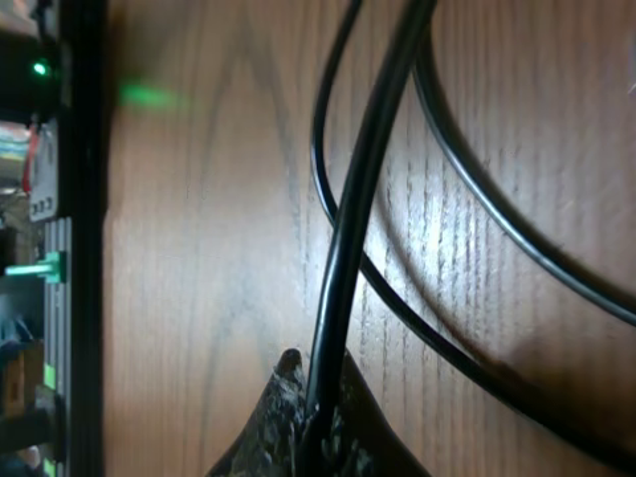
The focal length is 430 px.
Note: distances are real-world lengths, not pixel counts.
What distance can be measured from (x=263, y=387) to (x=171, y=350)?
77mm

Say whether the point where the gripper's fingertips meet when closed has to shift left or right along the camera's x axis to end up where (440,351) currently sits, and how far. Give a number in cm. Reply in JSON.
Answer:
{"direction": "right", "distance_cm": 3.7}

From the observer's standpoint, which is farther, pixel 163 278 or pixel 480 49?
pixel 163 278

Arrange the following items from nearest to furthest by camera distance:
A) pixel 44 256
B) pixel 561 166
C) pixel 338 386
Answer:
1. pixel 338 386
2. pixel 561 166
3. pixel 44 256

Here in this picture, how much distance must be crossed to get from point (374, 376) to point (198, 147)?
0.141m

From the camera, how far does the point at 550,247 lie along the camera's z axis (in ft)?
0.346

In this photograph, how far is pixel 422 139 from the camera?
0.130 m

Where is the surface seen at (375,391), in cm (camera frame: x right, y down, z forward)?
(1.8, 4.9, 13.9)

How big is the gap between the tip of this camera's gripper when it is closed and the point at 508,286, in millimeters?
59

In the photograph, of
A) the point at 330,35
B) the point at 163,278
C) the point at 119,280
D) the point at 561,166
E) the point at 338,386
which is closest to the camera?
the point at 338,386

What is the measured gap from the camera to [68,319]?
0.964 feet

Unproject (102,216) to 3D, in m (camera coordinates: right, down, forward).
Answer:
(-0.153, -0.016, 0.300)

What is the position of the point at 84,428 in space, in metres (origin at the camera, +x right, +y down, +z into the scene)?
(-0.164, 0.133, 0.295)

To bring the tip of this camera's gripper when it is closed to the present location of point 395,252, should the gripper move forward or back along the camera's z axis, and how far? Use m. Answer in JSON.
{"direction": "forward", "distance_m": 0.040}

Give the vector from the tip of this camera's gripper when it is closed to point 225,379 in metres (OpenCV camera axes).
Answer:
(-0.039, 0.030, 0.100)

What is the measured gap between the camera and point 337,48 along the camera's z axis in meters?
0.152

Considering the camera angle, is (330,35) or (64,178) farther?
(64,178)

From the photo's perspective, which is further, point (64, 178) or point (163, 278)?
point (64, 178)

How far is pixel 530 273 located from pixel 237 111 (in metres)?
0.139

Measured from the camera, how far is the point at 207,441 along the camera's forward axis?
0.205m

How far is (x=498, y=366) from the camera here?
113 mm

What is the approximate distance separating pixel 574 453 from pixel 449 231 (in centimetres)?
6.1

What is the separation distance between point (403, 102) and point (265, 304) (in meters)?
0.095

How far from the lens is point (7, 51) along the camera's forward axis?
275mm

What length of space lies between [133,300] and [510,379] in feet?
0.736

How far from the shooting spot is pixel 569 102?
0.103 m

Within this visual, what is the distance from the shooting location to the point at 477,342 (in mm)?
117
